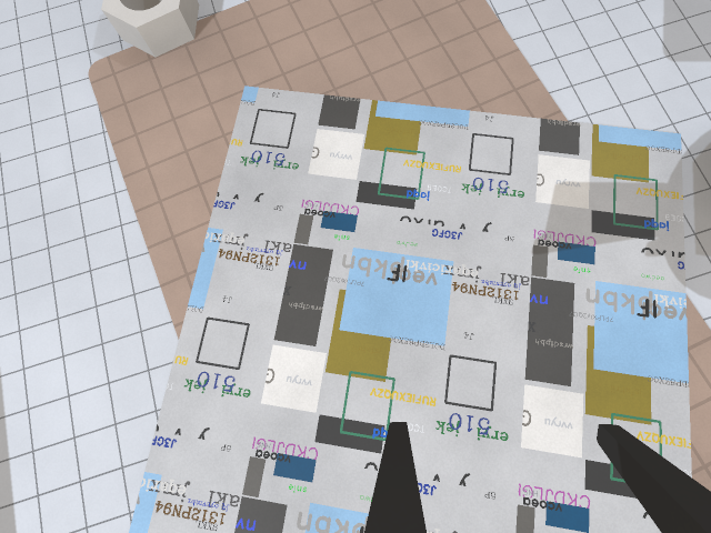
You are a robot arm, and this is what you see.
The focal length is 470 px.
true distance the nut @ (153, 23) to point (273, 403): 18.8 cm
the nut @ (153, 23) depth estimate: 22.5 cm
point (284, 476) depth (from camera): 18.3 cm
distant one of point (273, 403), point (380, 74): point (380, 74)
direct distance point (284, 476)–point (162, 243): 11.5 cm
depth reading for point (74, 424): 19.4 cm
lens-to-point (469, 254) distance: 20.5 cm
